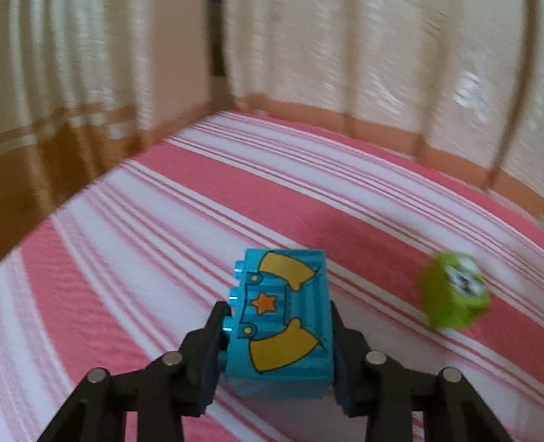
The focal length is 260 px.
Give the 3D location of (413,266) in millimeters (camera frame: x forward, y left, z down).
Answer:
(167, -102, 31)

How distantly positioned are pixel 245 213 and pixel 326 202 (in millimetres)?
69

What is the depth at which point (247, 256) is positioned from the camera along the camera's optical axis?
121mm

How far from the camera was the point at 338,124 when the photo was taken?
32.0 cm

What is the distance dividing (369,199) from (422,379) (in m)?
0.178

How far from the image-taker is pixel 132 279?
0.158 m

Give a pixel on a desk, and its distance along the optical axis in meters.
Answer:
(119,293), 0.150 meters

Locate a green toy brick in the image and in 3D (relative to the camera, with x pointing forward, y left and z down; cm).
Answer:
(455, 293), at (11.4, -10.1, 3.7)

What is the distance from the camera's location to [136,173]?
0.263m

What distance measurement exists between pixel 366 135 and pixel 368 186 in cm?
10.6

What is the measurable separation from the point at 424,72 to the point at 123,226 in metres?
0.338

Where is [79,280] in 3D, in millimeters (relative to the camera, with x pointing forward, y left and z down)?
(155, 146, 42)

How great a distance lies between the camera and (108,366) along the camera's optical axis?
4.38 inches

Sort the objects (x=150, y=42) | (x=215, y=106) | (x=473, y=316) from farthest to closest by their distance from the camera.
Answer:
(x=215, y=106) > (x=150, y=42) > (x=473, y=316)

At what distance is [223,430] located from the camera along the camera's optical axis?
3.66 inches

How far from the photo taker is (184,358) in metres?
0.074

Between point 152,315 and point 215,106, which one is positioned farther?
point 215,106

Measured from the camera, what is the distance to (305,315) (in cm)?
9.6

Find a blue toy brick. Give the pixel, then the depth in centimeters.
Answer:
[282,327], 9.2 centimeters

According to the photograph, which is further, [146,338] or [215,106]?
[215,106]
